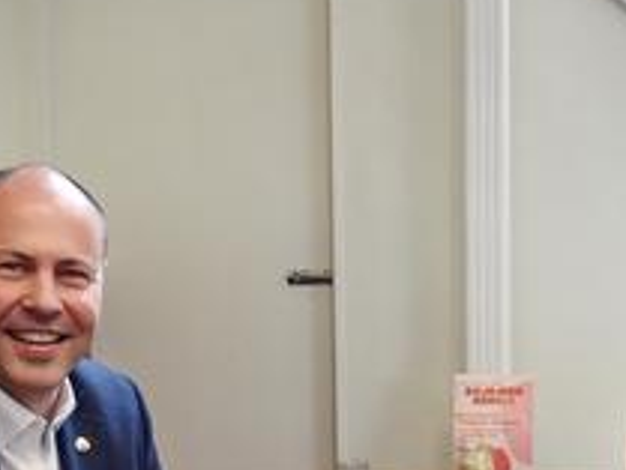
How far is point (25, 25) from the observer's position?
3.39 m

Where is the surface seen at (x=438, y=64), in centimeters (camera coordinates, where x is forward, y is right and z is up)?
(315, 29, 39)

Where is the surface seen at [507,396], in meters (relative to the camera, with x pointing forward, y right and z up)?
(2.89, 0.42, -0.35)

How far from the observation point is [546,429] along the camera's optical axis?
10.1 feet

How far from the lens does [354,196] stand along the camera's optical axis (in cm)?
320

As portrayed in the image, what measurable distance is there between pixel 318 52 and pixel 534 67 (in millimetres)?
528

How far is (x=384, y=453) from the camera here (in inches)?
126

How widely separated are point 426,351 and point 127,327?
0.75 meters

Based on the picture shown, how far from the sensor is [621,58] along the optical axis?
3002 millimetres

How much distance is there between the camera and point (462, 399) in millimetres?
2912

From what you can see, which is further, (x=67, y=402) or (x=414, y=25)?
(x=414, y=25)

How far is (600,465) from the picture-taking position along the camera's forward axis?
3064 millimetres

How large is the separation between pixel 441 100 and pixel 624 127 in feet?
1.41

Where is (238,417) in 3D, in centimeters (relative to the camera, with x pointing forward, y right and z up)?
(333, -18, -45)

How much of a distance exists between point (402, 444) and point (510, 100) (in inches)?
33.3

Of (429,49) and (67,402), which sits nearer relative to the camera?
(67,402)

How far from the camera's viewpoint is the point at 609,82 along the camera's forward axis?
301 centimetres

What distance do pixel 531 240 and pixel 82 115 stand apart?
1.15 m

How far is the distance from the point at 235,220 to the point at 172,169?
195 millimetres

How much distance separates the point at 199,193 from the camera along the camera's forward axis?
3.33 m
